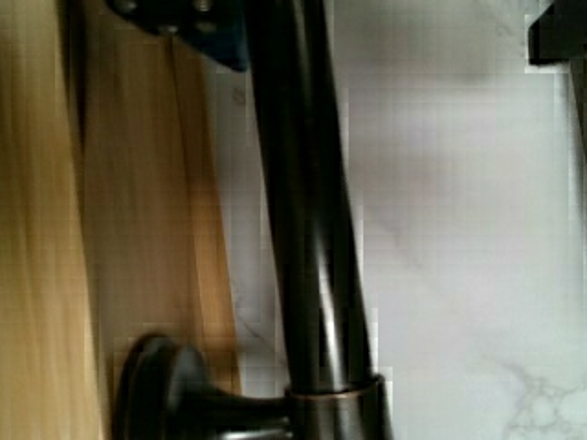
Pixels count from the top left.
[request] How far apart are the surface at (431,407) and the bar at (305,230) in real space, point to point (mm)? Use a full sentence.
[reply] The distance from the surface at (431,407) to the bar at (305,230) is 121 millimetres.
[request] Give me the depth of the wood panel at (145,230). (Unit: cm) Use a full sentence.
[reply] Seen from the camera, the wood panel at (145,230) lies at a depth of 15.5 centimetres.
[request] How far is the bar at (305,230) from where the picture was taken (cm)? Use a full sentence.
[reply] The camera sees the bar at (305,230) at a depth of 14.0 centimetres.
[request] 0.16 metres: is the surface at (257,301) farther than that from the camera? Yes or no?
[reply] yes
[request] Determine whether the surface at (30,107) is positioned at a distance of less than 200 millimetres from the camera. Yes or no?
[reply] yes
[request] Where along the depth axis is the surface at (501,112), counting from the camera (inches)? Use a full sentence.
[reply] The range from the camera to the surface at (501,112) is 8.9 inches.
